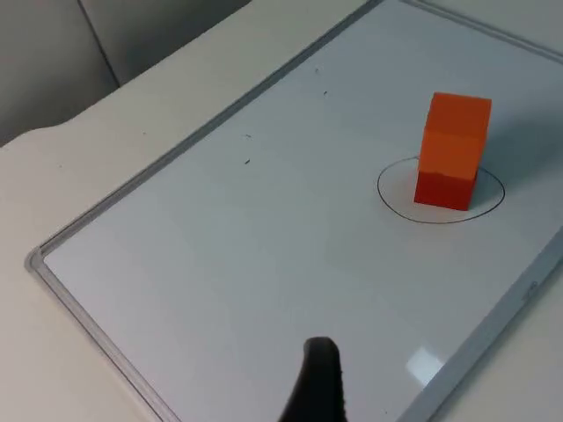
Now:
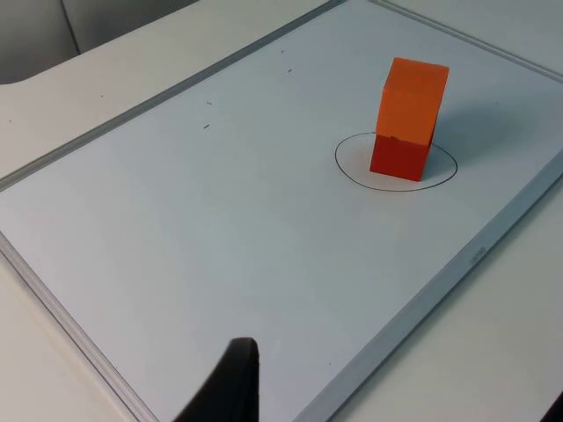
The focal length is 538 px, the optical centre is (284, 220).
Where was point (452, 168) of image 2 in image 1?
[500, 194]
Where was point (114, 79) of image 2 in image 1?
[154, 115]
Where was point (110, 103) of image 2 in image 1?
[152, 142]
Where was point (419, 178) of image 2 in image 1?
[466, 208]
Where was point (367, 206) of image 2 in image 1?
[413, 242]
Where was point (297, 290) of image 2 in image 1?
[349, 339]
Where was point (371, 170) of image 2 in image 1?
[416, 201]
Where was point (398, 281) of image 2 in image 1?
[451, 325]
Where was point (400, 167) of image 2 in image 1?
[446, 199]
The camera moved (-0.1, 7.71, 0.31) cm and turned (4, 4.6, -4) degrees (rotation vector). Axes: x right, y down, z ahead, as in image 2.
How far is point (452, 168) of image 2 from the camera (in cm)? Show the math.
Same point in image 1: (500, 194)
Lens distortion: small
Corrected for the turn = (500, 194) rotated by (-4, -4.6, 4) degrees = (451, 245)
Parallax in y = 245 - 168 = 77 px
Pixels from centre = 245 - 220 = 25 px
Depth = (focal length · move down - pixels from centre · move ahead) / parallax = (538 · 7.71 - 25 · 0.31) / 77 = (4147.98 - 7.75) / 77 = 4140.23 / 77 = 53.8 cm
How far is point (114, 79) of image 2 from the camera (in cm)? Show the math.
Same point in image 1: (154, 115)
Lens distortion: small
Corrected for the turn = (154, 115) rotated by (-4, -4.6, 4) degrees = (116, 141)
Parallax in y = 141 - 79 = 62 px
Pixels from centre = 141 - 220 = -79 px
Depth = (focal length · move down - pixels from centre · move ahead) / parallax = (538 · 7.71 - (-79) · 0.31) / 62 = (4147.98 - (-24.49)) / 62 = 4172.47 / 62 = 67.3 cm
